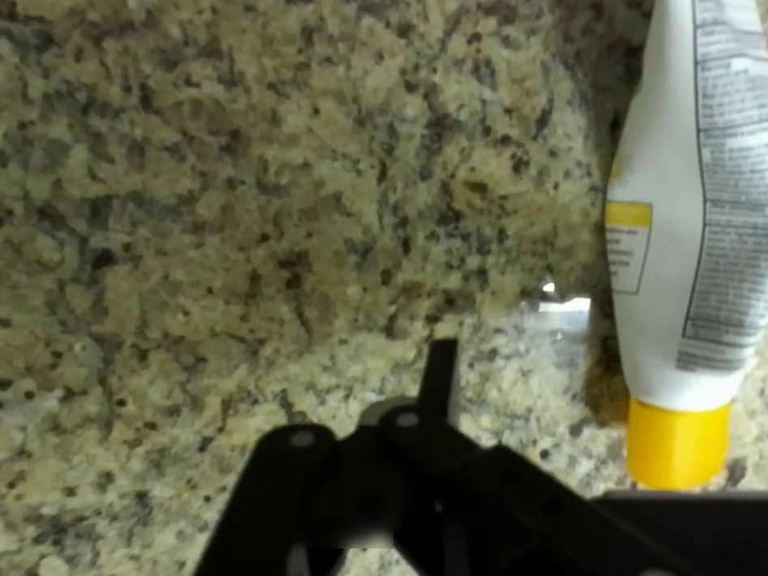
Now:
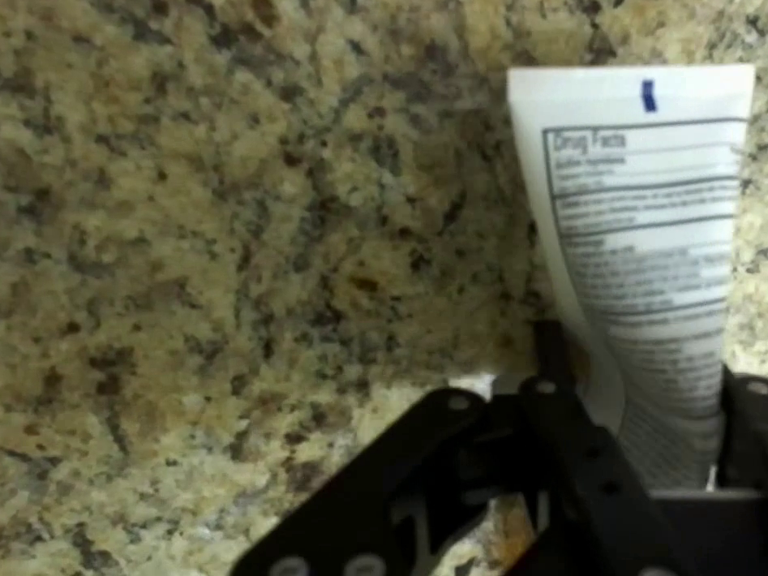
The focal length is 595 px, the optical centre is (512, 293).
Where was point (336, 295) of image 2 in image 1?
[454, 198]
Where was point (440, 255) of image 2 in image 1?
[536, 157]
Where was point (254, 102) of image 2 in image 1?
[378, 42]
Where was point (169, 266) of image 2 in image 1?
[327, 183]
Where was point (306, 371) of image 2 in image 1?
[436, 263]
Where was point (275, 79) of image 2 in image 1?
[392, 20]
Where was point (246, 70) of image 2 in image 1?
[370, 15]
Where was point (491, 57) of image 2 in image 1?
out of view
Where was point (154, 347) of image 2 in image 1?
[323, 249]
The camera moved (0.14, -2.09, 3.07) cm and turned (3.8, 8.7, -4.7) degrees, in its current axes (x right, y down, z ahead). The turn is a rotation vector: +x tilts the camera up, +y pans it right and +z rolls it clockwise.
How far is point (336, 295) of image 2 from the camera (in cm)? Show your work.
Match in image 1: (454, 198)
Lens distortion: small
Without the rotation = (454, 198) rotated by (-3.8, -8.7, 4.7) degrees = (368, 228)
Disparity in y = 228 - 295 = -67 px
Pixels from centre = 228 - 293 = -65 px
Depth = (focal length · move down - pixels from centre · move ahead) / disparity = (595 · (-2.09) - (-65) · 3.07) / (-67) = (-1243.55 - (-199.55)) / (-67) = -1044 / (-67) = 15.6 cm
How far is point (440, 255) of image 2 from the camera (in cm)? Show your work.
Match in image 1: (536, 157)
Lens distortion: small
Without the rotation = (536, 157) rotated by (-3.8, -8.7, 4.7) degrees = (455, 196)
Disparity in y = 196 - 255 = -59 px
Pixels from centre = 196 - 293 = -97 px
Depth = (focal length · move down - pixels from centre · move ahead) / disparity = (595 · (-2.09) - (-97) · 3.07) / (-59) = (-1243.55 - (-297.79)) / (-59) = -945.76 / (-59) = 16.0 cm
